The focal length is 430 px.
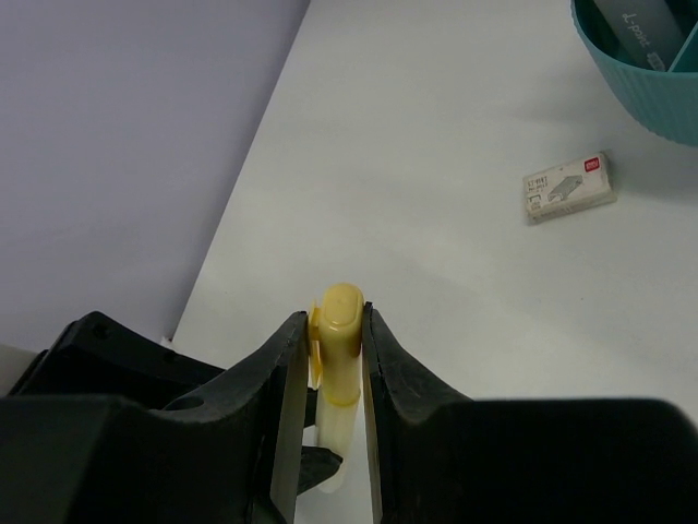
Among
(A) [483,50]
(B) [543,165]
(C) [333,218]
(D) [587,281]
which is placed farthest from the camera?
(C) [333,218]

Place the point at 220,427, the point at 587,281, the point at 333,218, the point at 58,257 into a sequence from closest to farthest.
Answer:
the point at 220,427, the point at 587,281, the point at 333,218, the point at 58,257

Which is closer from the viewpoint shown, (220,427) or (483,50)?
(220,427)

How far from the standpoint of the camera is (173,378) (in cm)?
19.5

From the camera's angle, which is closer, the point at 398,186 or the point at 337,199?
the point at 398,186

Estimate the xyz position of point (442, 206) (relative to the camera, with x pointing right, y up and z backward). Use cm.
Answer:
(7.6, 4.9, -36.1)

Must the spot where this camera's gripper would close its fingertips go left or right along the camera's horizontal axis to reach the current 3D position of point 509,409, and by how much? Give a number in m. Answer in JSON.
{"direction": "right", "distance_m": 0.017}

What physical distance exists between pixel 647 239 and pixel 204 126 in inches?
23.21

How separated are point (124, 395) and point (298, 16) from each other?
0.653m

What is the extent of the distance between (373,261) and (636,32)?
0.830ft

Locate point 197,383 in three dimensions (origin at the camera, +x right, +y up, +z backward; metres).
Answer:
(-0.071, -0.055, -0.199)

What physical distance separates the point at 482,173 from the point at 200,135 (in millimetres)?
465

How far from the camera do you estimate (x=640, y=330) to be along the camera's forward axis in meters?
0.237

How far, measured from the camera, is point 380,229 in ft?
1.337

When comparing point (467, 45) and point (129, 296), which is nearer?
point (467, 45)

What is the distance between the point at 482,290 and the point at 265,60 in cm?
53.5

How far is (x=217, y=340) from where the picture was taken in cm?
57.4

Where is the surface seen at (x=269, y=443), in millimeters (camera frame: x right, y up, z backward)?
(-16, -34, -82)

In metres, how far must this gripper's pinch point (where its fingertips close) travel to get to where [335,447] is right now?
0.070

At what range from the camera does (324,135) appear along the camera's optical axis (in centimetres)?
52.0

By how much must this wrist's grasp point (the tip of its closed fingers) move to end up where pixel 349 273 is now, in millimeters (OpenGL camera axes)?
(4, 11, -273)

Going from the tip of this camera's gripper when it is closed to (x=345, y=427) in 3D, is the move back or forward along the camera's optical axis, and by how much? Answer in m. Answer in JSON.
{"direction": "forward", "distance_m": 0.037}

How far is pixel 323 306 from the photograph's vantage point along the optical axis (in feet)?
0.459

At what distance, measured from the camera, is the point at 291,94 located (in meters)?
0.612

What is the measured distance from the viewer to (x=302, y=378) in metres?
0.129

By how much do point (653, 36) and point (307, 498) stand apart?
0.409m

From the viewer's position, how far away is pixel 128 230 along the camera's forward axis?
0.628 meters
